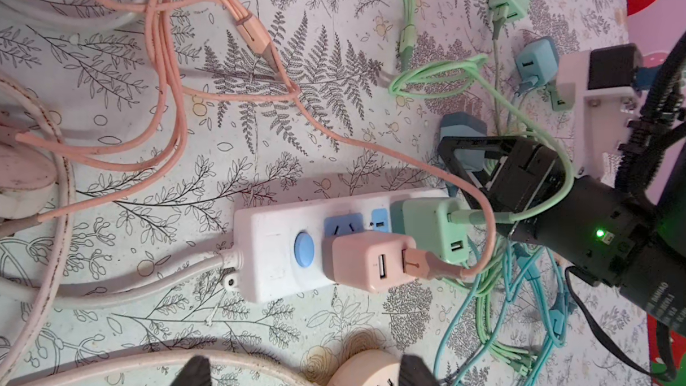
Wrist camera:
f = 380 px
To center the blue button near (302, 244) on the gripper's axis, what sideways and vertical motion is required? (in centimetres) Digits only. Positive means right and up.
-0.1, -6.2

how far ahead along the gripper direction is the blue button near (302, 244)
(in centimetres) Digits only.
12.7

